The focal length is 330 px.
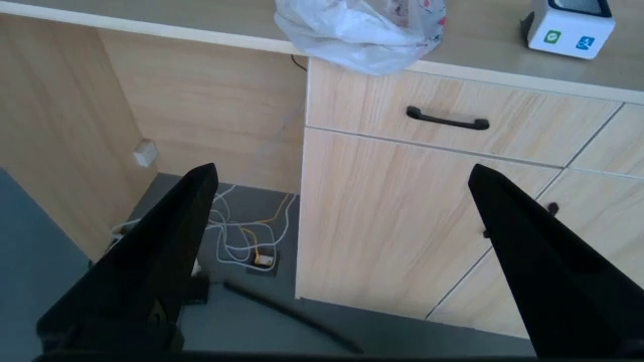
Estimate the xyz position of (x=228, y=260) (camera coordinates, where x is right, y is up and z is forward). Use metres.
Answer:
(-0.336, -0.270, 1.223)

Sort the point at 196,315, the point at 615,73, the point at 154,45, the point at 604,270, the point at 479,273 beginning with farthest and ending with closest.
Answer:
1. the point at 196,315
2. the point at 154,45
3. the point at 479,273
4. the point at 615,73
5. the point at 604,270

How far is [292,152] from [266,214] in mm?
283

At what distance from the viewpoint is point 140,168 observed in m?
1.31

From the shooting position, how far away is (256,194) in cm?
139.3

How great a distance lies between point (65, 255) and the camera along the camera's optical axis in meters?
1.20

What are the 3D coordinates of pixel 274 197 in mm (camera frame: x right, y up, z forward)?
(-194, -45, 1387)

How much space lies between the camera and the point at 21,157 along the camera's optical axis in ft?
2.80

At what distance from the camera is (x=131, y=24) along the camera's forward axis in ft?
1.54

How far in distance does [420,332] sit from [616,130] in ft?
2.78

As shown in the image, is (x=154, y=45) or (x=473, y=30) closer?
(x=473, y=30)

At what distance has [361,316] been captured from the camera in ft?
3.71

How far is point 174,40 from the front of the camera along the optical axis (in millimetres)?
977

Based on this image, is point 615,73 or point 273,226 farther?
point 273,226

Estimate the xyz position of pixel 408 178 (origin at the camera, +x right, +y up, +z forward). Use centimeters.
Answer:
(15.9, 1.5, 61.8)

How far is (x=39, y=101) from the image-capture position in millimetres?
864

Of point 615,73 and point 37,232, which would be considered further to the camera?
point 37,232

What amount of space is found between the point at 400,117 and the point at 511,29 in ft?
0.76

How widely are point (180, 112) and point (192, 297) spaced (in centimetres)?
63.4

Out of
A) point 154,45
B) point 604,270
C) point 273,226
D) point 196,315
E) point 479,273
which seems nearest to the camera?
point 604,270

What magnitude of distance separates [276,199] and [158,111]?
1.780ft

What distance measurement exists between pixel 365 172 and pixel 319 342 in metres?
0.70

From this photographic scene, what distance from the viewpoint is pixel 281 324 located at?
1109 millimetres
